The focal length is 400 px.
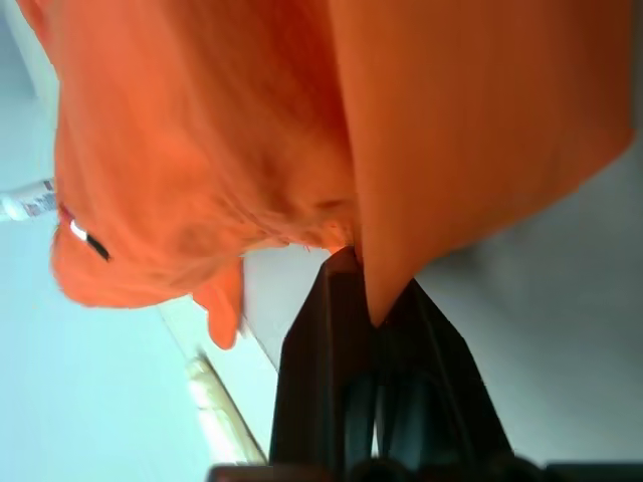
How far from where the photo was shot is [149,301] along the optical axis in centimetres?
19.0

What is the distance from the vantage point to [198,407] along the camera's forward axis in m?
0.421

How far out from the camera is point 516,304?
0.292ft

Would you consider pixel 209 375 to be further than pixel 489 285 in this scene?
Yes

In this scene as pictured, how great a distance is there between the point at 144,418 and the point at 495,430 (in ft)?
1.967

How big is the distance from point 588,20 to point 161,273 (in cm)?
13.8

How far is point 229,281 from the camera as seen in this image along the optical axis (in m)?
0.235

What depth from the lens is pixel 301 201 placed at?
72 millimetres

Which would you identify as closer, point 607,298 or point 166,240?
point 607,298

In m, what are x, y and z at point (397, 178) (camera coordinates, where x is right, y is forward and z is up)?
(0.016, 0.076, 0.012)

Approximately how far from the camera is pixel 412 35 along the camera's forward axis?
75 mm

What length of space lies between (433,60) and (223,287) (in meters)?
0.192

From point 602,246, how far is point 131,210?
12.2cm

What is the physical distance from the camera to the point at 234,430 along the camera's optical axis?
16.16 inches

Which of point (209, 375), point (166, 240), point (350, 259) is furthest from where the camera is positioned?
point (209, 375)

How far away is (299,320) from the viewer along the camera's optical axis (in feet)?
0.224

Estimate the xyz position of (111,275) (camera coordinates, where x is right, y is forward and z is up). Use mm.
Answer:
(-81, 156, -13)

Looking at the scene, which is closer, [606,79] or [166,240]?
[606,79]

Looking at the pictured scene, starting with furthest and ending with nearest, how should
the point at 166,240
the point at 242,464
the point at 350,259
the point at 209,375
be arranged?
the point at 209,375, the point at 166,240, the point at 350,259, the point at 242,464

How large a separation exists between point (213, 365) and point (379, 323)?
1.258ft

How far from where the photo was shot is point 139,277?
151 mm

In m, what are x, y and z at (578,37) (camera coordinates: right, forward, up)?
(0.048, 0.071, 0.037)

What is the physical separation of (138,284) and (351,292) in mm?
118
